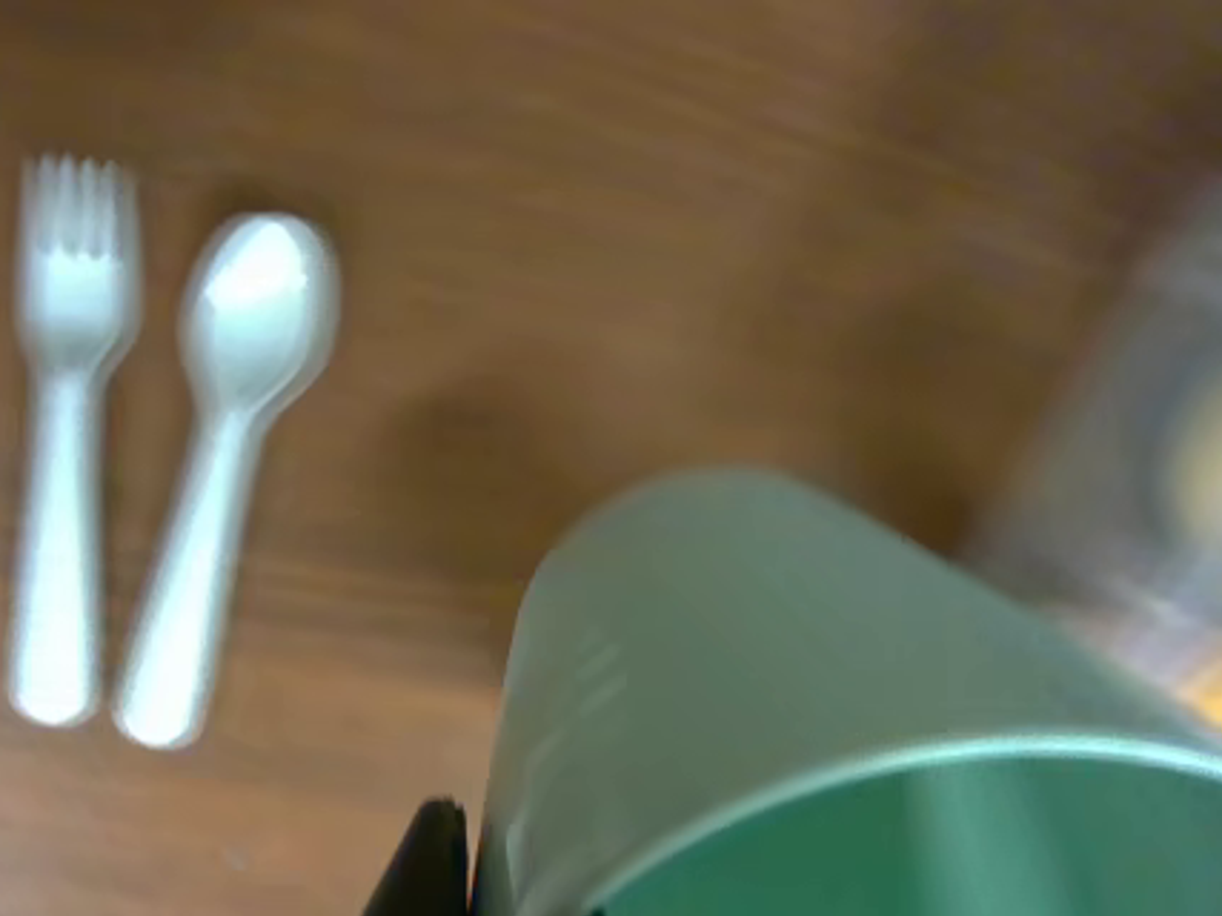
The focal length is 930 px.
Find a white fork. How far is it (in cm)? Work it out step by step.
Position in the image: (78, 230)
Opposite edges: (68, 726), (81, 165)
Size in the image = sqrt((81 - 68)^2 + (726 - 165)^2) = 561 px
Real size ≈ 16.4 cm
Depth = focal length * real size / size in the image = 930 * 16.4 / 561 = 27.2 cm
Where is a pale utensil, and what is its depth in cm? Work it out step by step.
Position in the image: (256, 319)
Opposite edges: (163, 746), (281, 215)
Size in the image = sqrt((281 - 163)^2 + (746 - 215)^2) = 544 px
Real size ≈ 16.4 cm
Depth = focal length * real size / size in the image = 930 * 16.4 / 544 = 28.0 cm
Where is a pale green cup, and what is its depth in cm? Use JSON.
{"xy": [885, 897], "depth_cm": 12.4}
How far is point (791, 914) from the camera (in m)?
0.125
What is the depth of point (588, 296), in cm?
28.3
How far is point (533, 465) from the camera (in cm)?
29.1
